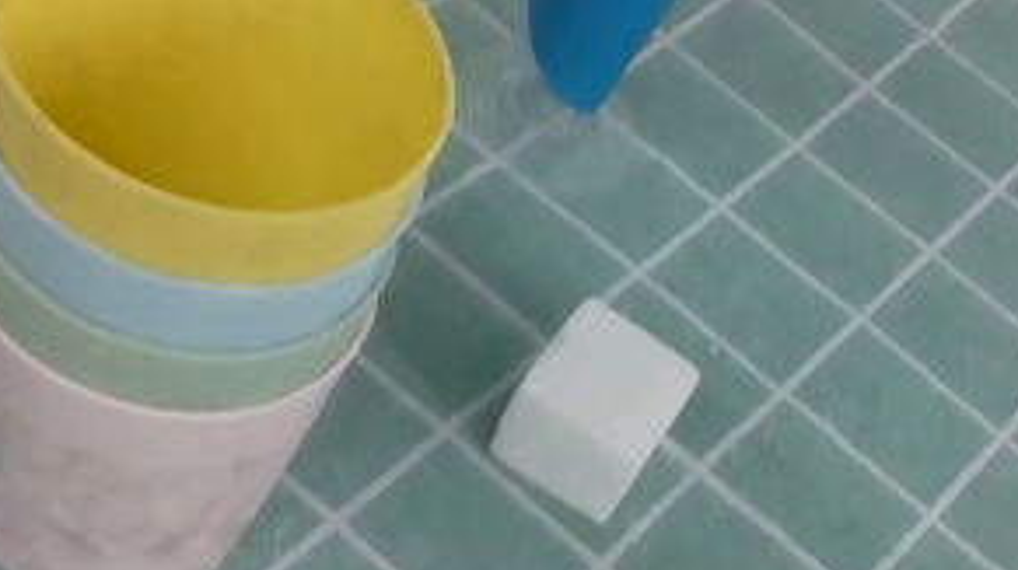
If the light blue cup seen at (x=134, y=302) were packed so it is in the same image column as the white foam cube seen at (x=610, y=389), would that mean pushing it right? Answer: Yes.
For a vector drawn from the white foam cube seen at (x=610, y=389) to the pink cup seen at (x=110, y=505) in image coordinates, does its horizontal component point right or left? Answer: Left.
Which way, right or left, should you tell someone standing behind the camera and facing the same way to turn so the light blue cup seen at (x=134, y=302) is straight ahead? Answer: Left.
